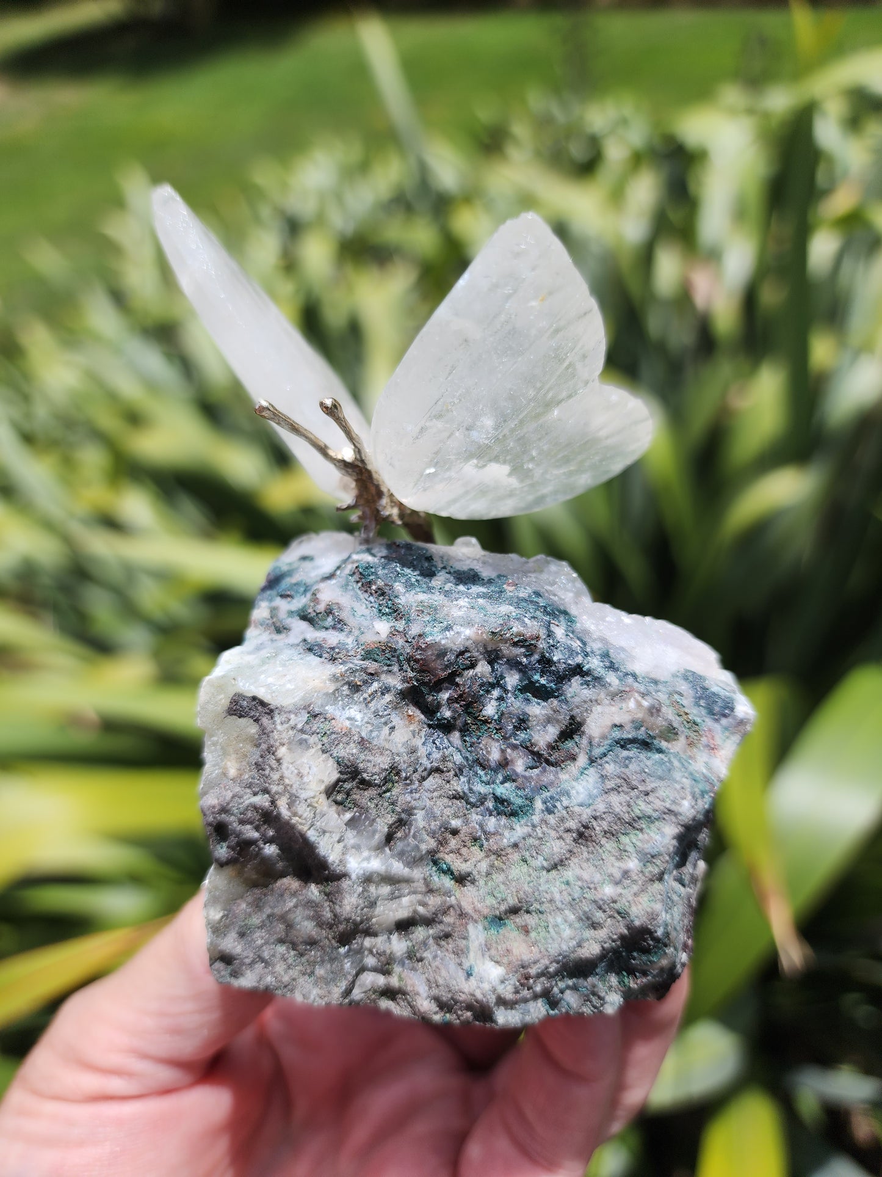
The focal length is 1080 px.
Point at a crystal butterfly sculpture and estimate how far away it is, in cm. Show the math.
Pixel: (446, 389)
Edges: (181, 287), (650, 435)
Apparent size = sqrt((650 - 181)^2 + (435 - 287)^2) = 492 px
Physical size ≈ 8.2 cm
Distance from the camera = focal length * physical size / apparent size = 1080 * 8.2 / 492 = 18.0 cm
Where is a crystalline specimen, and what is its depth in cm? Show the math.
Pixel: (459, 788)
Edges: (209, 759), (708, 811)
Apparent size = sqrt((708 - 209)^2 + (811 - 759)^2) = 502 px
Physical size ≈ 7.9 cm
Distance from the camera = focal length * physical size / apparent size = 1080 * 7.9 / 502 = 17.0 cm
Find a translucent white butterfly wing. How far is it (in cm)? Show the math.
Pixel: (254, 335)
Edges: (153, 193), (346, 495)
Apparent size = sqrt((346 - 153)^2 + (495 - 193)^2) = 358 px
Physical size ≈ 6.2 cm
Distance from the camera = focal length * physical size / apparent size = 1080 * 6.2 / 358 = 18.7 cm
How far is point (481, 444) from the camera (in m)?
0.18
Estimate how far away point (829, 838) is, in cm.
23.1
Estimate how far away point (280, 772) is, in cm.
16.7
